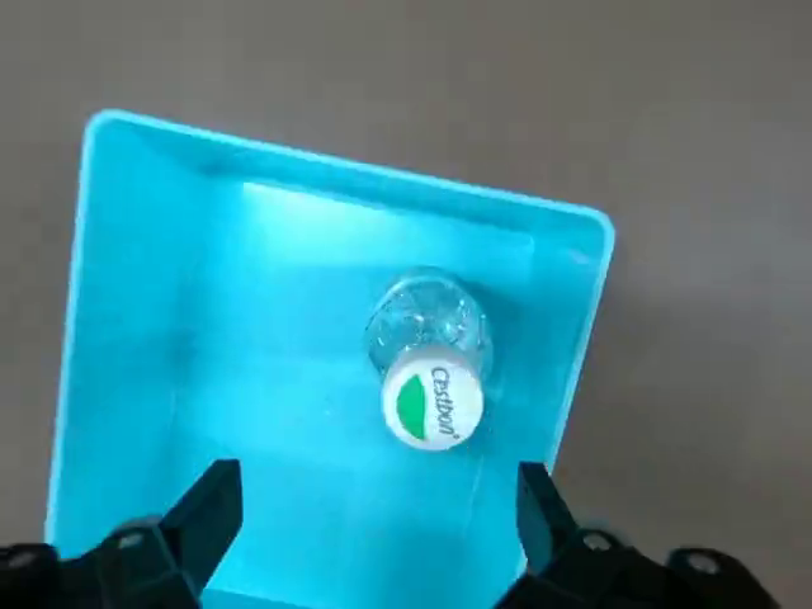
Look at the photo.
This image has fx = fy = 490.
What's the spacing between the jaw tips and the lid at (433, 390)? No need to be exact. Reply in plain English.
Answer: That's about 32 millimeters.
